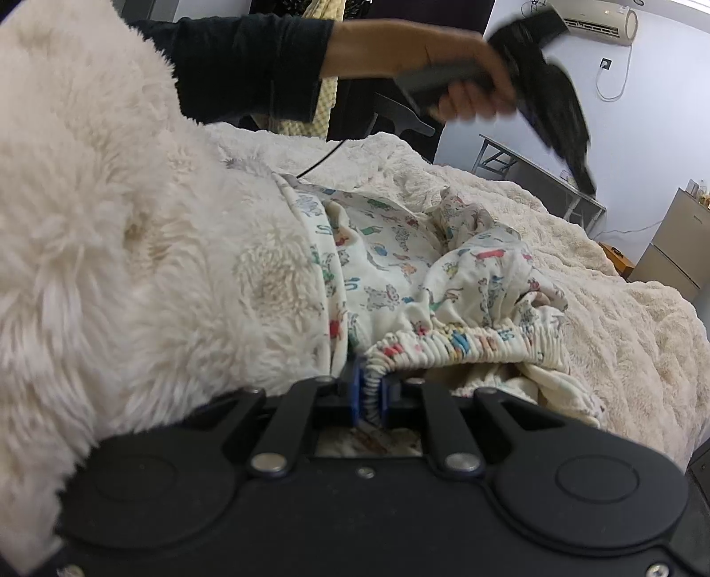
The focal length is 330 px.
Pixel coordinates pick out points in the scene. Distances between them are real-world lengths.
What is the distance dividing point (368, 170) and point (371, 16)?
123.6 cm

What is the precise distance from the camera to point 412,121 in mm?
1637

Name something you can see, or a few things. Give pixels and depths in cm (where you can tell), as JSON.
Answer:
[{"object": "elastic waistband", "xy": [466, 344]}, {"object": "fluffy cream blanket", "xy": [621, 320], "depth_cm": 45.0}]

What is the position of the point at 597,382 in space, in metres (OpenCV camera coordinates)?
(0.261, 0.099, 0.294)

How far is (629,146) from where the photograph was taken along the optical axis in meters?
1.50

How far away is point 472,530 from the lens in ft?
0.13

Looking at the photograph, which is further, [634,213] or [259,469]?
[634,213]

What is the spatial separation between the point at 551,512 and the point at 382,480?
0.03 m

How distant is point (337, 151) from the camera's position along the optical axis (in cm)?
100.1

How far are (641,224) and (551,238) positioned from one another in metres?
1.13

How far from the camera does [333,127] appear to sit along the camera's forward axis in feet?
5.34

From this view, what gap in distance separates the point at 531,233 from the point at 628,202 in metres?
1.32

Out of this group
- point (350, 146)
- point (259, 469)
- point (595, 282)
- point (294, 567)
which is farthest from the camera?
point (350, 146)

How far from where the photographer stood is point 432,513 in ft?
0.14

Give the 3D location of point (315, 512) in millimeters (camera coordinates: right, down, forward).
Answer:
(-8, 35, 44)

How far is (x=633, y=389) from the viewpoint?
12.54 inches

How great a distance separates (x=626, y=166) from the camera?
1.54 meters

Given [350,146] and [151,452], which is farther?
[350,146]
